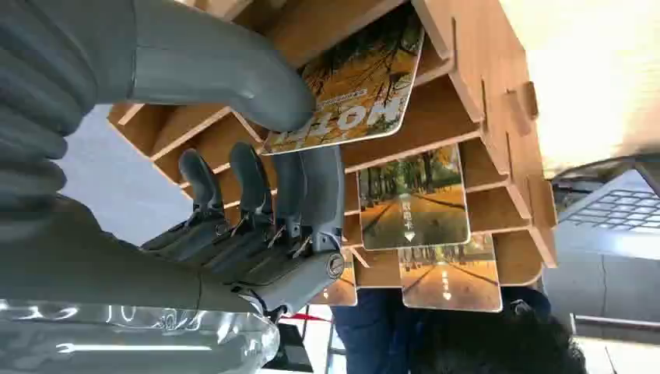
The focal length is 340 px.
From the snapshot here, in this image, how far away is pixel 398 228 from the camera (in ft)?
0.596

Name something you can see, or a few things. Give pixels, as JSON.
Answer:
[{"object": "box", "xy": [466, 70]}]

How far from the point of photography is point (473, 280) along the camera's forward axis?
20.3 centimetres

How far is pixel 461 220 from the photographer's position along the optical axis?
0.163 m

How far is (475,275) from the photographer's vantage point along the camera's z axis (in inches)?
7.97

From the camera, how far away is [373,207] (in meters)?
0.192

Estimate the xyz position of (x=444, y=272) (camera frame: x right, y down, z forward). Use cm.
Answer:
(7.2, 5.2, 21.2)

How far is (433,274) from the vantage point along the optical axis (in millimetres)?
215

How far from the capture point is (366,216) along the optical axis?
0.637 ft

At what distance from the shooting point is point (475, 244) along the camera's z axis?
20.2 centimetres
